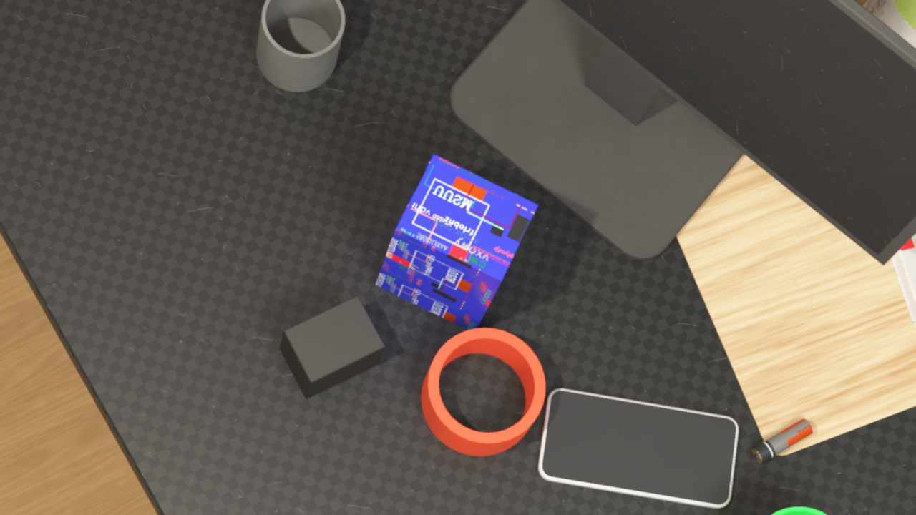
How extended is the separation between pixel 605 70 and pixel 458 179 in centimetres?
20.5

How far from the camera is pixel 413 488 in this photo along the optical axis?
2143 millimetres

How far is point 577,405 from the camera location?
2.170m

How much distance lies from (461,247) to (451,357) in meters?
0.149

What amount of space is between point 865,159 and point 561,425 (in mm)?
350

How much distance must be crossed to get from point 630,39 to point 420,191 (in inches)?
7.99

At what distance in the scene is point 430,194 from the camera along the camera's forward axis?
2.046 metres

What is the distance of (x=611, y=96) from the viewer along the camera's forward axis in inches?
87.60

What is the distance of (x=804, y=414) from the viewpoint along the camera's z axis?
2199 mm

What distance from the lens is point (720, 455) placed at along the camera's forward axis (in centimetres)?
217.3

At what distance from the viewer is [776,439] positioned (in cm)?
217.6

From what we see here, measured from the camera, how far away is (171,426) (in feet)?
6.995

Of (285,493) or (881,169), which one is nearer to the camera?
(881,169)

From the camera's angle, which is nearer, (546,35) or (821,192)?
(821,192)

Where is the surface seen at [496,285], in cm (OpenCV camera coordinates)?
(2.9, 2.1, 204.9)

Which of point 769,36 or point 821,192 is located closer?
point 769,36

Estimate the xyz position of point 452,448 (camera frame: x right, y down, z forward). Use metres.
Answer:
(-0.004, 0.151, 2.154)
